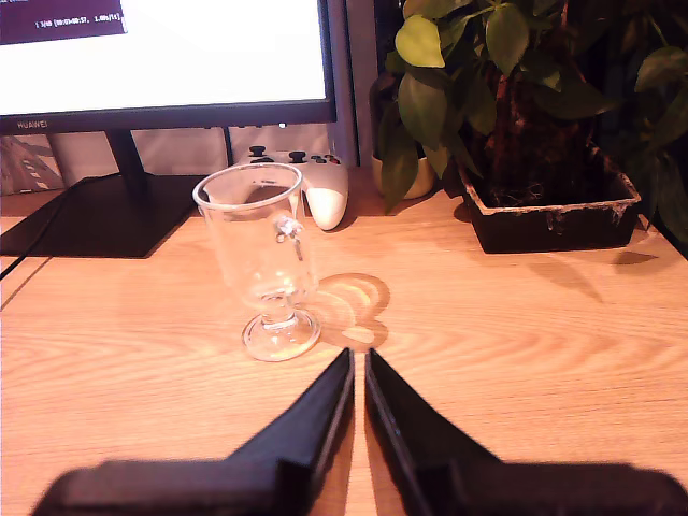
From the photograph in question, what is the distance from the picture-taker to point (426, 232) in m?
0.437

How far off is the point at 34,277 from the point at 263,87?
26.6cm

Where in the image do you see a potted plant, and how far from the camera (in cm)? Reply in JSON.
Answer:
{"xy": [539, 118], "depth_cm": 43.3}

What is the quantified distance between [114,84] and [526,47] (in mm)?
330

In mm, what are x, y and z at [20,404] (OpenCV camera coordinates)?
(-205, 92, 306)

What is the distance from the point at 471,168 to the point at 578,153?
10.3cm

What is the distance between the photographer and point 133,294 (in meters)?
0.400

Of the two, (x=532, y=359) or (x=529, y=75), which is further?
(x=529, y=75)

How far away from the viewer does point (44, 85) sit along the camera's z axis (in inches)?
16.90

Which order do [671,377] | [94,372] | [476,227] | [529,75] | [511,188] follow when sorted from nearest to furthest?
[671,377] → [94,372] → [529,75] → [476,227] → [511,188]

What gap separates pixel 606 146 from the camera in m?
0.448

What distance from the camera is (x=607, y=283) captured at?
349 millimetres

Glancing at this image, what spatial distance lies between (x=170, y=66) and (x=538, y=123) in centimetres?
31.6

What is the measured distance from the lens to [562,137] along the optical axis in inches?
17.36

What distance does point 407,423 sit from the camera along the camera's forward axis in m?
0.090

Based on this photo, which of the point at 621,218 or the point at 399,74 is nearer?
the point at 621,218

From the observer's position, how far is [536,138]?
0.443 meters

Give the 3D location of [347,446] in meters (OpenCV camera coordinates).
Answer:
(-0.001, 0.043, 0.111)
